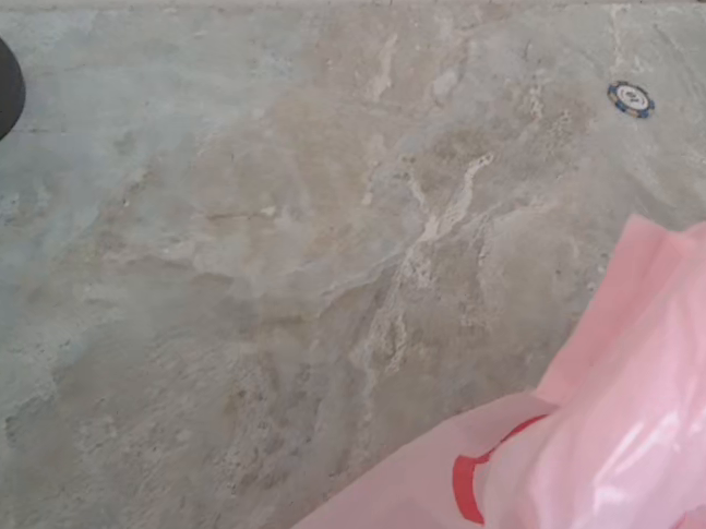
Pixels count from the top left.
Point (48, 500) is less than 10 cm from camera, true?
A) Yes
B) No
B)
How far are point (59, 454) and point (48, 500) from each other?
1.6 cm.
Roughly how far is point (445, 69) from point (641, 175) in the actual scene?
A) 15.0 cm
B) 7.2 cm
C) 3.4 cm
A)
